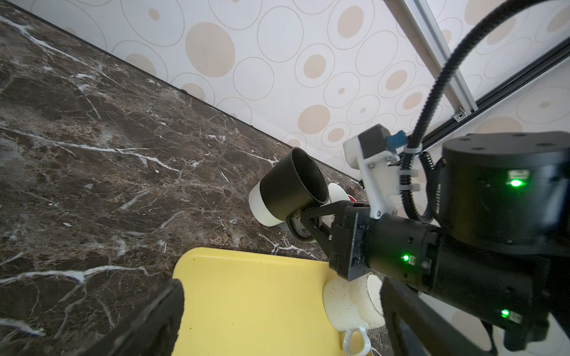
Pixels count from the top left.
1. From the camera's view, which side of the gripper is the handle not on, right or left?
left
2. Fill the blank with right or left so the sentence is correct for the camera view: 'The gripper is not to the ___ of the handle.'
right
